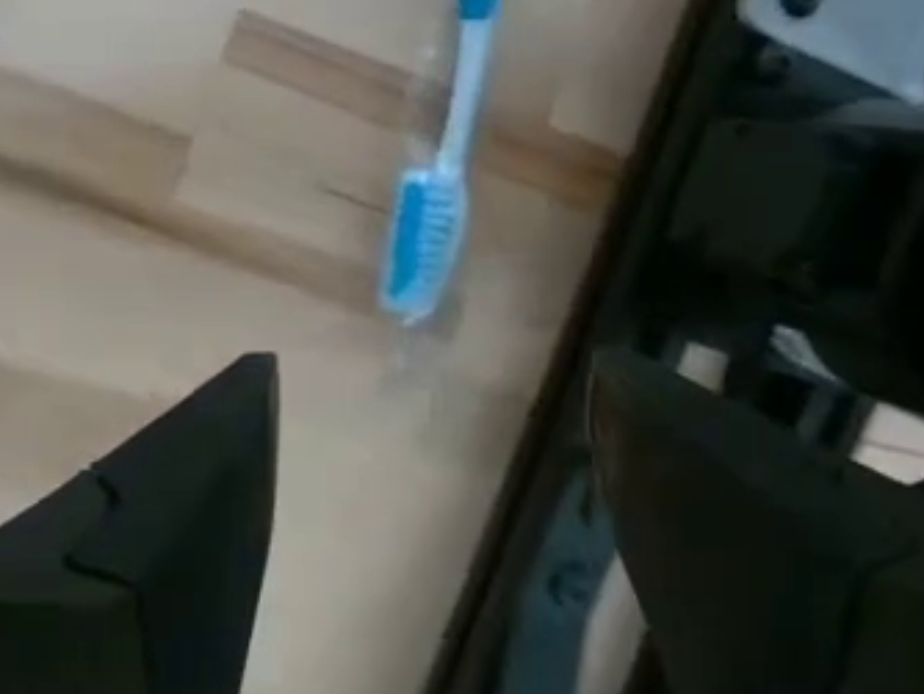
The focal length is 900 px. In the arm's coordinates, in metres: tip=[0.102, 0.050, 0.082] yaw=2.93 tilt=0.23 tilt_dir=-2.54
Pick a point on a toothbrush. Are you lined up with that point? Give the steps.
Toothbrush: pixel (430, 225)
Spot straight below the gripper: (348, 245)
Error right in the image ~ 0.016 m
Error up in the image ~ 0.007 m
Image right, in the arm's axes = (cos(yaw), sin(yaw)) = (cos(2.93), sin(2.93)) = (-0.978, 0.210)
Image up, in the arm's axes = (-sin(yaw), cos(yaw)) = (-0.210, -0.978)
Move = error right * image right + error up * image up = 0.016 * (-0.978, 0.210) + 0.007 * (-0.210, -0.978) = (-0.017, -0.003) m
New position = tip + move = (0.102, 0.050) + (-0.017, -0.003) = (0.085, 0.047) m
Distance to move = sqrt((-0.017)**2 + (-0.003)**2) = 0.017 m
Lined up (within 0.02 m)? 0.017 < 0.02, so yes
